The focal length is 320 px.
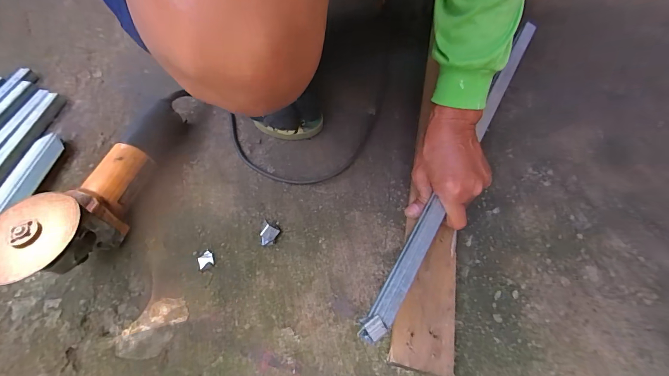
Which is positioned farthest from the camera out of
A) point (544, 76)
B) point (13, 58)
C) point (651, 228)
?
point (13, 58)

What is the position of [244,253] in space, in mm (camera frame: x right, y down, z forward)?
(-114, 83, 404)

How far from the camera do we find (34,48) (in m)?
0.657

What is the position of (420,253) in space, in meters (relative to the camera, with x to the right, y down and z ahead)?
(0.090, 0.068, 0.332)

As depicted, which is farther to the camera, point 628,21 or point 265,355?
point 628,21

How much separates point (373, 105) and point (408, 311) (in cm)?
32.4

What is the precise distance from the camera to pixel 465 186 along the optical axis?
34.7cm

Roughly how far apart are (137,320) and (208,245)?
0.110 meters

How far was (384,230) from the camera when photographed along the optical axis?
410 millimetres

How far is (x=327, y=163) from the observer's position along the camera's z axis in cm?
47.1

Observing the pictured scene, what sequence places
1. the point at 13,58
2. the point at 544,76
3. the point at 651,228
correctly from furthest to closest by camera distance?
the point at 13,58, the point at 544,76, the point at 651,228

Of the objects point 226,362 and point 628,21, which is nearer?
point 226,362

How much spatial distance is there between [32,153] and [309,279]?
458 mm

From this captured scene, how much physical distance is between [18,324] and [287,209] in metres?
0.335

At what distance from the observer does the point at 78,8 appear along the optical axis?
72.5 cm

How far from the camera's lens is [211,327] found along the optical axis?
360 mm

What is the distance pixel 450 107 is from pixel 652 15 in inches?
25.80

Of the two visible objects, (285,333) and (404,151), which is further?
(404,151)

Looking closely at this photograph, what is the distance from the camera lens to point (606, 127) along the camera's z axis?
504 mm

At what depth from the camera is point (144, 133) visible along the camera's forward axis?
45.1 cm

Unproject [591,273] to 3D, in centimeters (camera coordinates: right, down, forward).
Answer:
(29.7, 9.9, 36.7)

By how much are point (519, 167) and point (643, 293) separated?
19.4 cm

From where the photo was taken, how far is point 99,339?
0.357m
